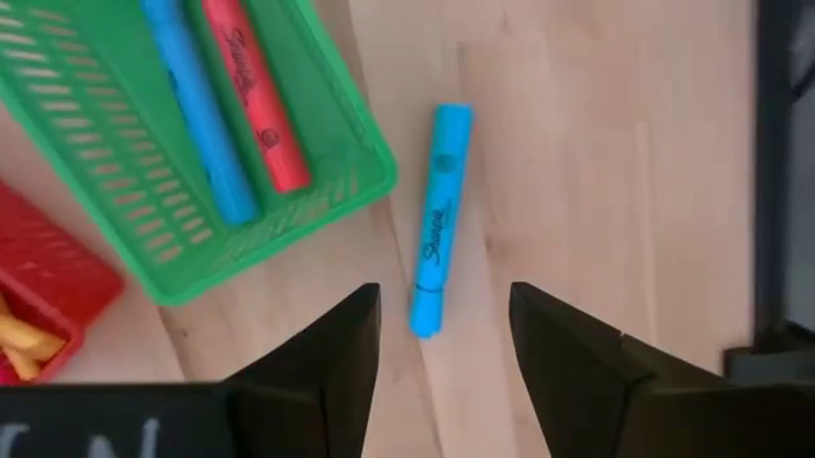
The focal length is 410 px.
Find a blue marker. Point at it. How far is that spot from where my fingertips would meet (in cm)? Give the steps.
Where the fingertips would meet: pixel (449, 304), depth: about 11.0 cm
Blue marker: pixel (453, 115), depth: about 20.0 cm
Ahead = object depth - fingertip depth = 20.0 - 11.0 = 9.0 cm
Right of the fingertips: about 1.1 cm
Down from the fingertips: about -7.6 cm
Straight-line distance = sqrt(ahead^2 + right^2 + down^2) = sqrt(9.0^2 + 1.1^2 + (-7.6)^2) = 11.8 cm
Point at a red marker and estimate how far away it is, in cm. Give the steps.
Location: (238, 45)
Edge pixels: (240, 99), (274, 85)
Apparent size = sqrt((274 - 240)^2 + (99 - 85)^2) = 37 px
True size: about 1.7 cm
Distance = focal length * true size / apparent size = 410 * 1.7 / 37 = 18.8 cm
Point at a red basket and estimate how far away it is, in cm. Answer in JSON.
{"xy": [60, 285], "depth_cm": 18.2}
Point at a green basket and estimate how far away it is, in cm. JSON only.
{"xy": [85, 90], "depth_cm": 17.7}
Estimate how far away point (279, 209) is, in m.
0.210
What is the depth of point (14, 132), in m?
0.204
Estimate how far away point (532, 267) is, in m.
0.237
